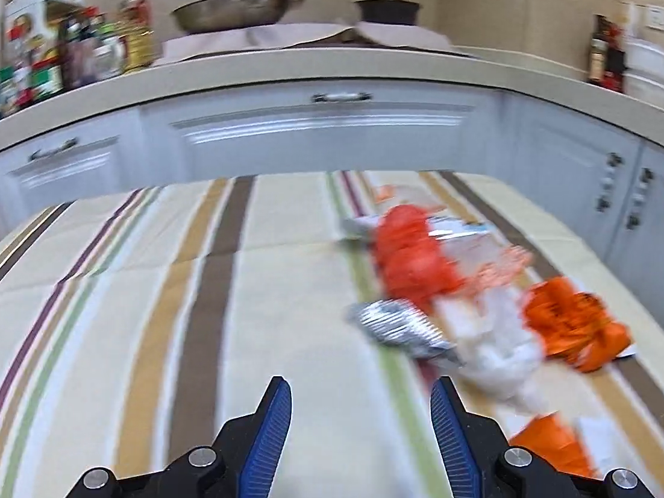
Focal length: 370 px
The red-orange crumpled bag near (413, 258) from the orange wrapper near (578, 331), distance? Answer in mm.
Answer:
Approx. 121 mm
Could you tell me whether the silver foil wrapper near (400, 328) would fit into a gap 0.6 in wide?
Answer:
No
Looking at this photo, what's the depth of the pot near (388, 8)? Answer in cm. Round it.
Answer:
Approx. 78 cm
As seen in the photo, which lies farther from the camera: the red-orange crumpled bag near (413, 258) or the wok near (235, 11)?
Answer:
The wok
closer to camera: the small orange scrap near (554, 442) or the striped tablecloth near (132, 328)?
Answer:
The small orange scrap
